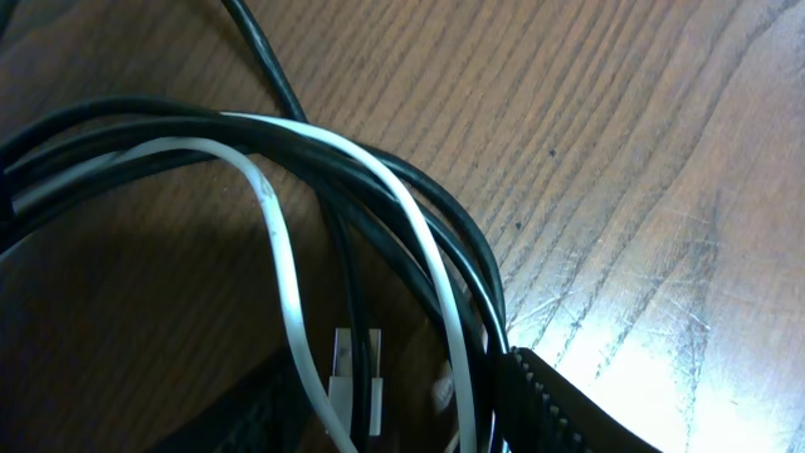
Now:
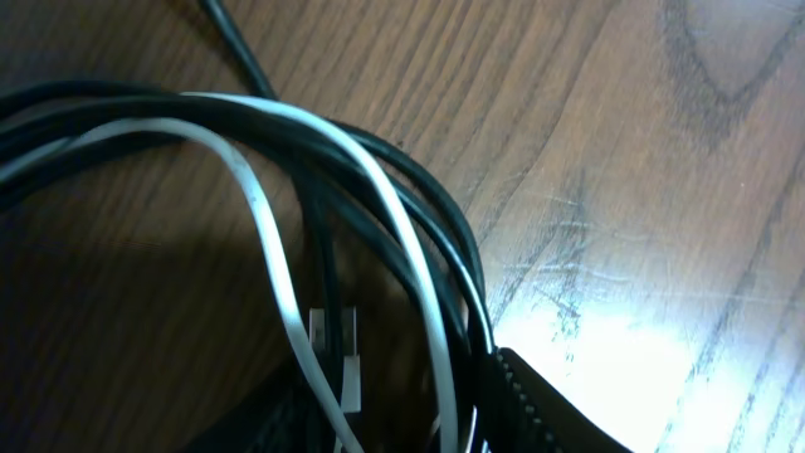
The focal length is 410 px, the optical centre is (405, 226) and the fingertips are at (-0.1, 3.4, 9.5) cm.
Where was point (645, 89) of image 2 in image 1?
[782, 119]
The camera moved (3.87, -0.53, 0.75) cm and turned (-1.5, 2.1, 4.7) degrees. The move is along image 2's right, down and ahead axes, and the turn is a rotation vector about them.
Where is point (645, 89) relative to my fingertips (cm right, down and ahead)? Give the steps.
Match in image 1: (782, 119)
Lens distortion: small
Without the rotation = (782, 119) rotated by (1.5, -2.1, -4.7) degrees = (748, 82)
Parallax in x = 748 − 645 = 103 px
Pixels from centre = 748 − 405 = 343 px
Depth = (focal length × move right − pixels from centre × move ahead) ÷ parallax = (410 × 3.87 − 343 × 0.75) ÷ 103 = (1586.7 − 257.25) ÷ 103 = 1329.45 ÷ 103 = 12.9 cm
Right of the camera ≈ 7.7 cm
Down from the camera ≈ -4.4 cm
From the fingertips = (right, down, depth) − fingertips = (7.7, -4.4, 12.9) − (-0.1, 3.4, 9.5) = (7.8, -7.8, 3.4) cm
Would the fingertips close on that exact spot? no
